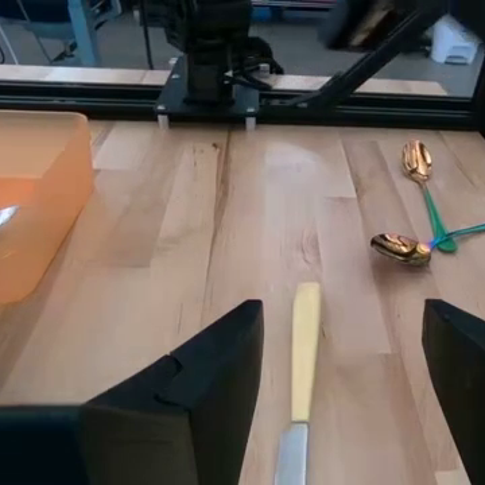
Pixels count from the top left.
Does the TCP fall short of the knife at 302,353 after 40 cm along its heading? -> Nope.
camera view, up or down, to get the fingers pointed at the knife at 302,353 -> Down.
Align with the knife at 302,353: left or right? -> Left.
